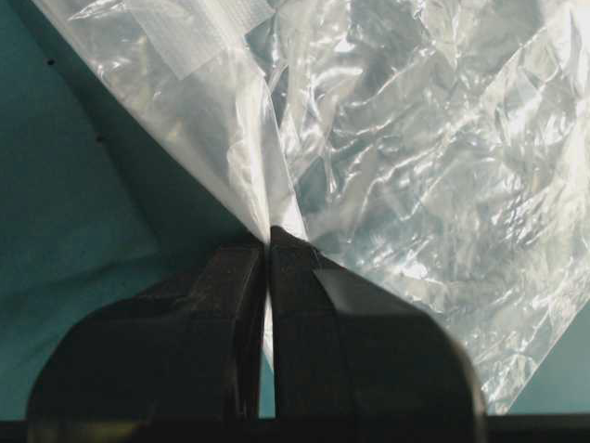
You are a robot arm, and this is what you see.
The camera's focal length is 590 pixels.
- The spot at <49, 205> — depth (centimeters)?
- 11.2 cm
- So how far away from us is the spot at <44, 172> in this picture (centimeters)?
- 11.0 cm
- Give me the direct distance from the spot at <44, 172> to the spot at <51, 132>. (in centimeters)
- 0.8 cm
